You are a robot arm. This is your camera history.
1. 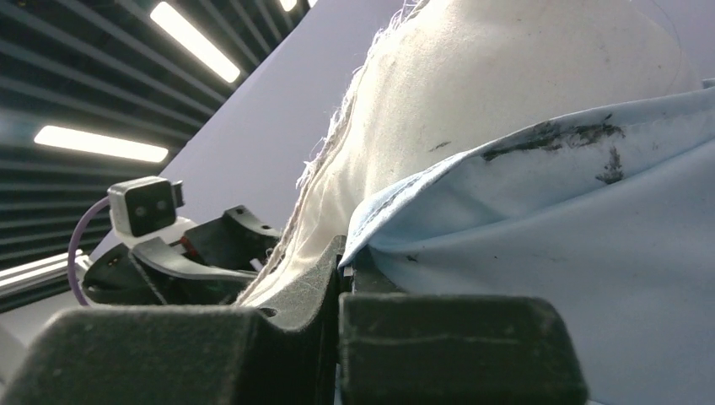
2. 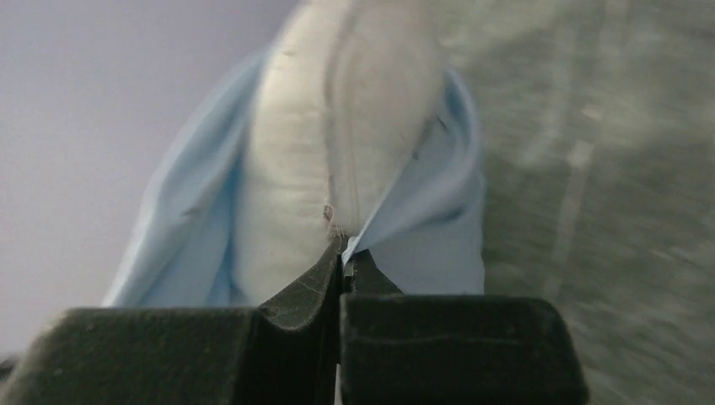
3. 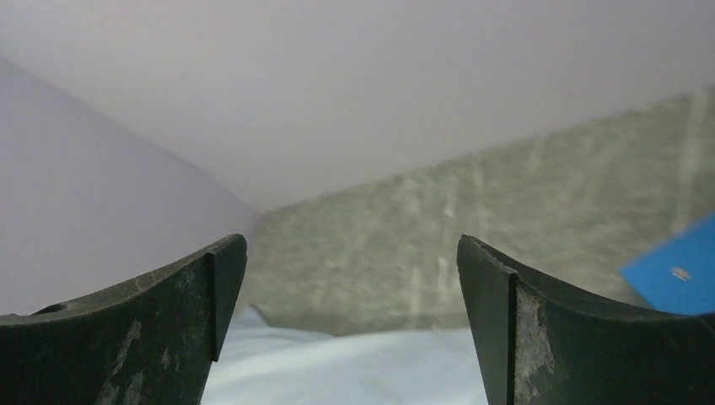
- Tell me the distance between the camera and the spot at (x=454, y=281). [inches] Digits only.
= 17.3
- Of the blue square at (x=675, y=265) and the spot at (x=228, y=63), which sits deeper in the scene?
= spot at (x=228, y=63)
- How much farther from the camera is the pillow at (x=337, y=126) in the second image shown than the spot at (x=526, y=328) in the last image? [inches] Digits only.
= 2.5
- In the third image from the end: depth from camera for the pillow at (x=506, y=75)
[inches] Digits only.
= 5.1
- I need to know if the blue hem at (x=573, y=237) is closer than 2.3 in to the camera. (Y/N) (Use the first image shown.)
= N
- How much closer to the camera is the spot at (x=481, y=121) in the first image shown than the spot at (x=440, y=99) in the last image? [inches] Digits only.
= 13.1
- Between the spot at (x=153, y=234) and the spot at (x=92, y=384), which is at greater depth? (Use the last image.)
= spot at (x=153, y=234)
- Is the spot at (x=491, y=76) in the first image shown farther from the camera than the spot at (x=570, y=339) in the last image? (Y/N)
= Y
